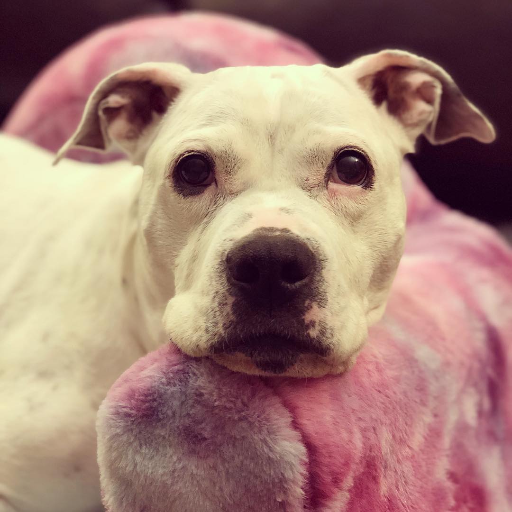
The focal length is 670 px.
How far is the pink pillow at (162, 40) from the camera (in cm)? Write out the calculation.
Edge pixels: (4, 130), (284, 34)
Physical span ≈ 26.0 cm
Apparent span = √((284 − 4)² + (130 − 34)²) = 296 px
Distance from the camera = focal length × physical span ÷ apparent span = 670 × 26.0 ÷ 296 = 58.9 cm
